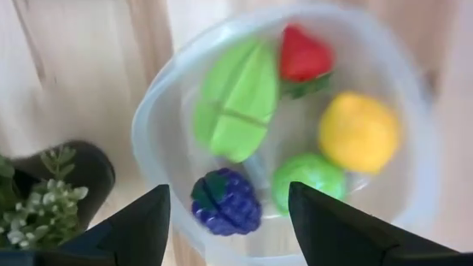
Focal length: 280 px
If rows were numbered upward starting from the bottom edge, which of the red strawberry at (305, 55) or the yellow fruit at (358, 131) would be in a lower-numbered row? The yellow fruit.
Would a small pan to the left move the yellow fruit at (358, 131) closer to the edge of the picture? Yes.
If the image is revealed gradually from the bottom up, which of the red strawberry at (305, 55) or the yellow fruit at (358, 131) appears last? The red strawberry.
